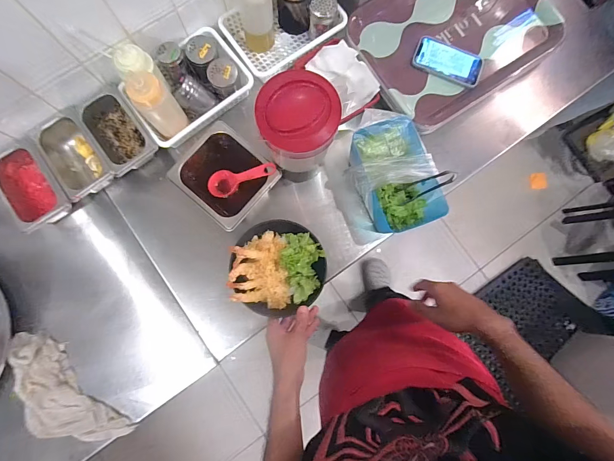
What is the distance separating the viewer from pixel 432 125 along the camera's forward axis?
0.75 m

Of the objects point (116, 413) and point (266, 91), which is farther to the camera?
point (116, 413)

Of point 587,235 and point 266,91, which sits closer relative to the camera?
point 266,91

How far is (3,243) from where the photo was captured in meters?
0.70

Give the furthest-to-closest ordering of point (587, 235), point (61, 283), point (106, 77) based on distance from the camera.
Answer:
point (587, 235) > point (61, 283) > point (106, 77)

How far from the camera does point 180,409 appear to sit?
1542 mm

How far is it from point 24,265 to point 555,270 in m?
2.15

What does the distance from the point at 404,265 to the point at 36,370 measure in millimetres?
1489

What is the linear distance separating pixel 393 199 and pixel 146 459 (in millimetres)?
1696

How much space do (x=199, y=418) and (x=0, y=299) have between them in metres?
1.18

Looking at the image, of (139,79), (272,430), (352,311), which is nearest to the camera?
(272,430)

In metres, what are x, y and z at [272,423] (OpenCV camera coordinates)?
(-0.053, 0.297, 0.498)

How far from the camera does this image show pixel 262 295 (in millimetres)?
619

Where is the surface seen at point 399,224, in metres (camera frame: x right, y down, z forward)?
(0.191, -0.012, 0.670)

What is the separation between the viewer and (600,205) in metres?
1.64

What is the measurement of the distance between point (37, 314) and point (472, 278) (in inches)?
64.82

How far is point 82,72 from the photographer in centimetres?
63.0

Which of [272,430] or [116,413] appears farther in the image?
[116,413]

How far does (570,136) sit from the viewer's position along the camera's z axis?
1647 millimetres

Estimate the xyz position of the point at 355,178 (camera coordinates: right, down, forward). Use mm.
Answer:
(98, -105, 656)

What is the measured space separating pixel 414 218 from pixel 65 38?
719mm

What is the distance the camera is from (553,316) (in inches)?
60.86

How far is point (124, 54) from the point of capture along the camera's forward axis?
56.5 centimetres
